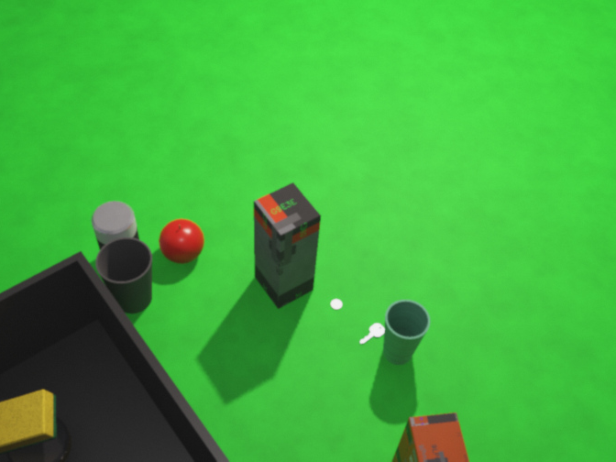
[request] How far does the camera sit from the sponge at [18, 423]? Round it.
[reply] 1.0 metres
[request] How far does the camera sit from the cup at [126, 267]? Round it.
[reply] 1.2 metres
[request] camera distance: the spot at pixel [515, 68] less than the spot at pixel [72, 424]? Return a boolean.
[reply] false
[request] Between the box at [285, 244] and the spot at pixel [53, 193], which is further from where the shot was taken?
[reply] the spot at pixel [53, 193]
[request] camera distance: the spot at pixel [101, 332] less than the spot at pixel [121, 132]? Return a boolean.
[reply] true
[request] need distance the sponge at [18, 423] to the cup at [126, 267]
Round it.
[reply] 0.3 metres
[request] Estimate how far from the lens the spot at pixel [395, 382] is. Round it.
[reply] 1.2 metres
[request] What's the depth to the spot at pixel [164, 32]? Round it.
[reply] 1.6 metres
